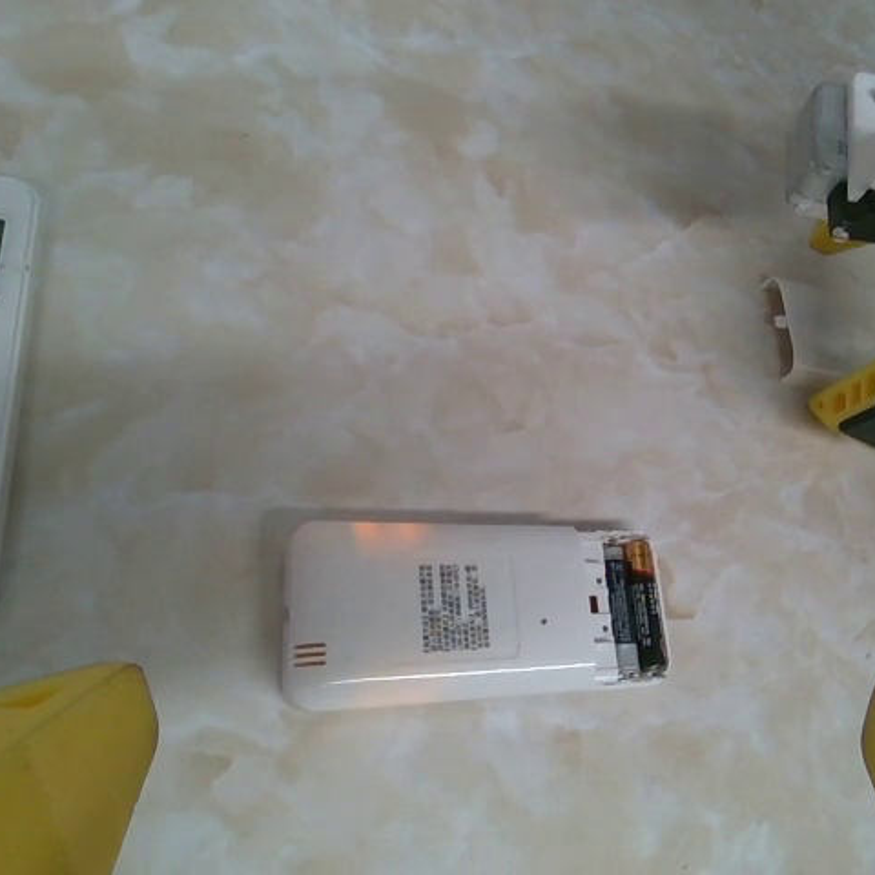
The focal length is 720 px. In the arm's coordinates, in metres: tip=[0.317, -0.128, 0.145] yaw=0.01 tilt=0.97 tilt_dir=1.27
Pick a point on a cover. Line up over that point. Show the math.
Cover: at (786, 338)
Where the gripper would land: (320, 746)
Gap right in the picture ≈ 0.199 m
Gap up in the picture ≈ 0.187 m
Picture right, in the arm's axes = (cos(yaw), sin(yaw)) = (cos(0.01), sin(0.01)) = (1.000, 0.010)
Picture up, in the arm's axes = (-sin(yaw), cos(yaw)) = (-0.010, 1.000)
Move = gap right × picture right + gap up × picture up = 0.199 × (1.000, 0.010) + 0.187 × (-0.010, 1.000) = (0.197, 0.189) m
Target = tip + move = (0.317, -0.128) + (0.197, 0.189) = (0.514, 0.061) m
Length of the move = √(0.197² + 0.189²) = 0.273 m
Lined up before moving (within 0.02 m)? 0.273 ≥ 0.02, so no
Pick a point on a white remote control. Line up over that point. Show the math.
White remote control: at (452, 611)
Where the gripper would land: (320, 746)
Gap right in the picture ≈ 0.031 m
Gap up in the picture ≈ 0.038 m
Picture right, in the arm's axes = (cos(yaw), sin(yaw)) = (cos(0.01), sin(0.01)) = (1.000, 0.010)
Picture up, in the arm's axes = (-sin(yaw), cos(yaw)) = (-0.010, 1.000)
Move = gap right × picture right + gap up × picture up = 0.031 × (1.000, 0.010) + 0.038 × (-0.010, 1.000) = (0.031, 0.038) m
Target = tip + move = (0.317, -0.128) + (0.031, 0.038) = (0.348, -0.090) m
Length of the move = √(0.031² + 0.038²) = 0.049 m
Lined up before moving (within 0.02 m)? 0.049 ≥ 0.02, so no
